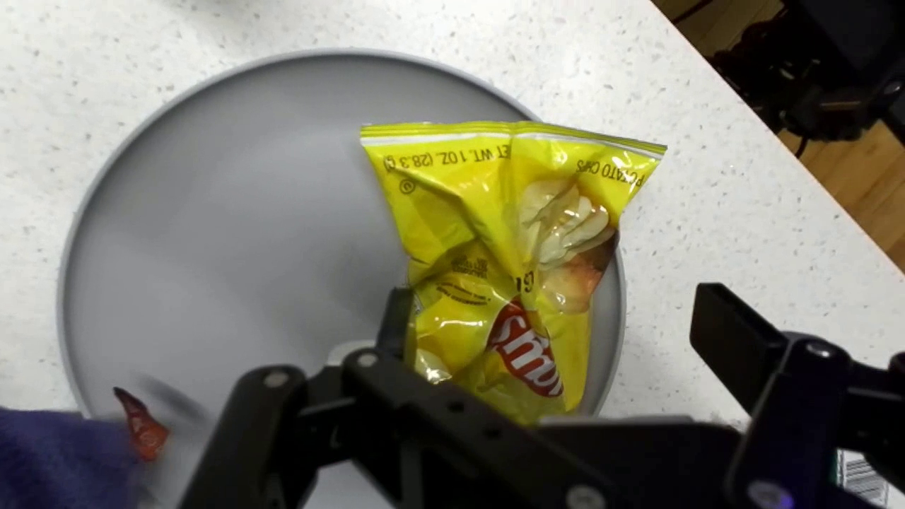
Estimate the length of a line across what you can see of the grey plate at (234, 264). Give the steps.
Physical span ≈ 22.8 cm
Edge pixels: (72, 386), (451, 68)
Span in the image = √((451 - 72)² + (386 - 68)²) = 495 px
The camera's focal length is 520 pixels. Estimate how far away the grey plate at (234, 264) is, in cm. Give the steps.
Distance = focal length · physical span / span in the image = 520 · 22.8 / 495 = 24.0 cm
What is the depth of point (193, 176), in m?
0.23
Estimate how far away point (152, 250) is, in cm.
23.6
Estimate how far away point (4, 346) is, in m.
0.24
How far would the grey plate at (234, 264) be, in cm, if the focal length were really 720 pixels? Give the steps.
Distance = focal length · physical span / span in the image = 720 · 22.8 / 495 = 33.2 cm
